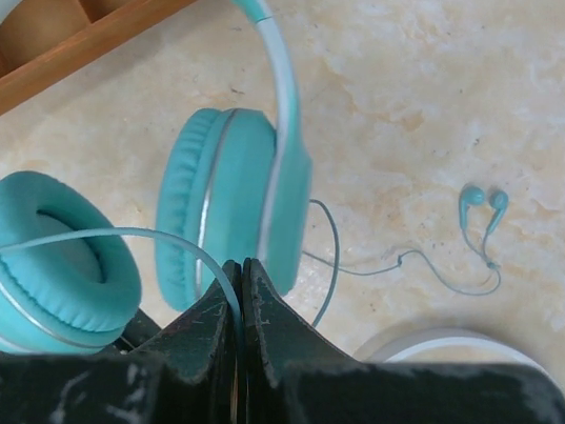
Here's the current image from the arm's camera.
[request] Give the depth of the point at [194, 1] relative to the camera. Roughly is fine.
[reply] 36 cm.
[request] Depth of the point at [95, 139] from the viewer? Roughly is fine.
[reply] 37 cm.
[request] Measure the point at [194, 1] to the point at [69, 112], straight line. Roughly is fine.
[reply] 14 cm.
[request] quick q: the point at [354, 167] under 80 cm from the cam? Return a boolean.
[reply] True
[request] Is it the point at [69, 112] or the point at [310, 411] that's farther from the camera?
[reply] The point at [69, 112].
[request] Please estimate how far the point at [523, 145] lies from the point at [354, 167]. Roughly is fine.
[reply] 14 cm.
